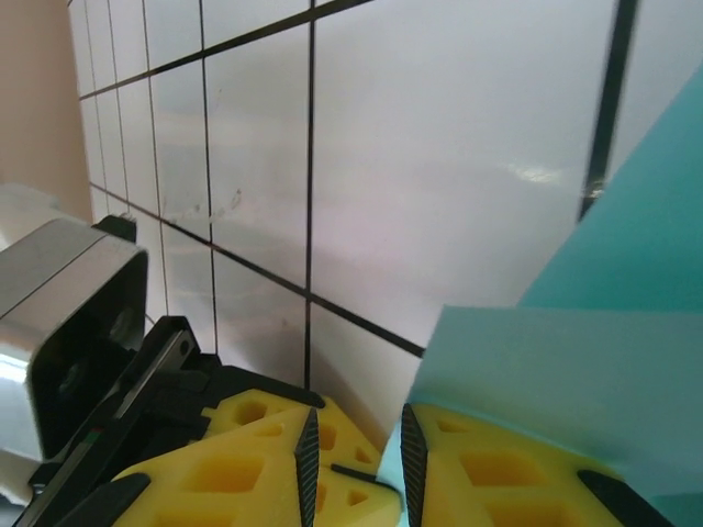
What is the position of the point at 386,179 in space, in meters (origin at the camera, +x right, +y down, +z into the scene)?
(0.010, -0.026, 0.129)

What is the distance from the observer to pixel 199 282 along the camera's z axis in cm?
27.1

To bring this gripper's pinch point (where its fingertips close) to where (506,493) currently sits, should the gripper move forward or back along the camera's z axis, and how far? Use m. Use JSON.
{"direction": "back", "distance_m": 0.035}

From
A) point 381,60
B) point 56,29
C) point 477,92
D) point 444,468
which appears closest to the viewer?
point 444,468

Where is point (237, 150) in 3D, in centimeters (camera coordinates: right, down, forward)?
(-5.3, -5.5, 20.3)

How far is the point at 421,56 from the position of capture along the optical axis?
0.11 m

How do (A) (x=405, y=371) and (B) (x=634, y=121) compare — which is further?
(A) (x=405, y=371)

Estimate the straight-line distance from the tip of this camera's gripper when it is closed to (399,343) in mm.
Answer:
45

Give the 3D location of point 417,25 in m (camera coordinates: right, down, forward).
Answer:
(0.017, -0.063, 0.111)

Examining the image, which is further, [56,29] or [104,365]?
[56,29]

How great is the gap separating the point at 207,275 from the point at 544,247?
209 millimetres

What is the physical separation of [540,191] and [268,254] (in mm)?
128

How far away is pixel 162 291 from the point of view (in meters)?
0.34

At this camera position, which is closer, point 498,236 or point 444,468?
point 444,468

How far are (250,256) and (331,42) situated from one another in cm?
10.5

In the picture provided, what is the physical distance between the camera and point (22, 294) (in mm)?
90

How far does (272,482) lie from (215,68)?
204 mm

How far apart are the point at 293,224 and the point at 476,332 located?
107 millimetres

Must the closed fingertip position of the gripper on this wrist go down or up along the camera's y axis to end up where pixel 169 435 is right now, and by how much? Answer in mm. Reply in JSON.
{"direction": "down", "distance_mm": 19}

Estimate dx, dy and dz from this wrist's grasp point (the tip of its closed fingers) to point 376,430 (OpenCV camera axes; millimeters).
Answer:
(7, 22, 57)

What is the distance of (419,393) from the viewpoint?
0.09m

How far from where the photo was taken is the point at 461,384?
85mm

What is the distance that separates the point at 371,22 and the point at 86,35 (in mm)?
458

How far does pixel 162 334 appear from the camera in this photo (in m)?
0.17

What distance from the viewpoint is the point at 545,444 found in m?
0.07

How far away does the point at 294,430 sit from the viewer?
0.253 ft

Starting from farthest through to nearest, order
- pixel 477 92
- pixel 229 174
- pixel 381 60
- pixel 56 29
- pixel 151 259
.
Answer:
pixel 56 29 → pixel 151 259 → pixel 229 174 → pixel 381 60 → pixel 477 92
